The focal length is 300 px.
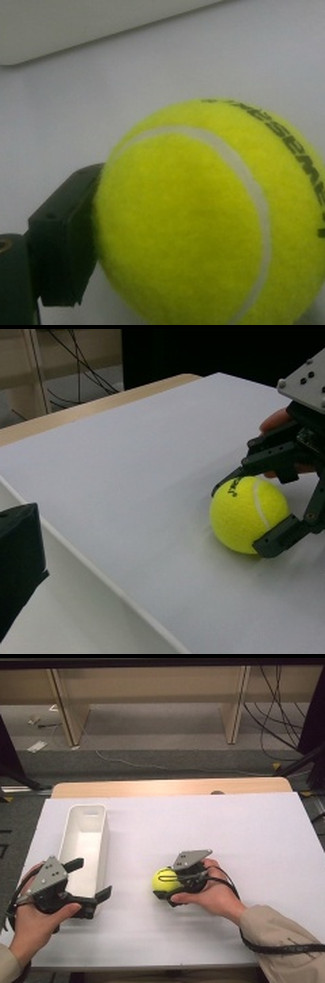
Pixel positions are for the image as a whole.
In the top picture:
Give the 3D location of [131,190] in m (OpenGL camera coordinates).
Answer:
(-0.007, -0.006, -0.066)

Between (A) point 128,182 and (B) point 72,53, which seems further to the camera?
(B) point 72,53

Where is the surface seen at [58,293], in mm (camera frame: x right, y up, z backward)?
(-23, -30, -68)

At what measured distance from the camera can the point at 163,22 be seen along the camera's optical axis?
8.41 inches

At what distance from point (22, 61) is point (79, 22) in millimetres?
44

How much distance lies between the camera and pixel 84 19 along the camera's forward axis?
0.611 feet

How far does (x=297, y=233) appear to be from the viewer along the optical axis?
61 mm

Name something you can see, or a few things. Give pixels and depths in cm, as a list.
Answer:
- ball (218,217): 6.0 cm

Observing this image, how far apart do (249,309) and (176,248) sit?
20mm

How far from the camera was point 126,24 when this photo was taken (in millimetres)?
201

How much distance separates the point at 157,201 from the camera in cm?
6.4

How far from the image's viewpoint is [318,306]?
0.331 ft

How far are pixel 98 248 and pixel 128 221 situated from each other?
1.6 cm

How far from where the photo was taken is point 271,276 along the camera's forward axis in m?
0.06

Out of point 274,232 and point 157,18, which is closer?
point 274,232

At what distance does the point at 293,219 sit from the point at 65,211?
50mm

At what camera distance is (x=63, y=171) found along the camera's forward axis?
146 millimetres
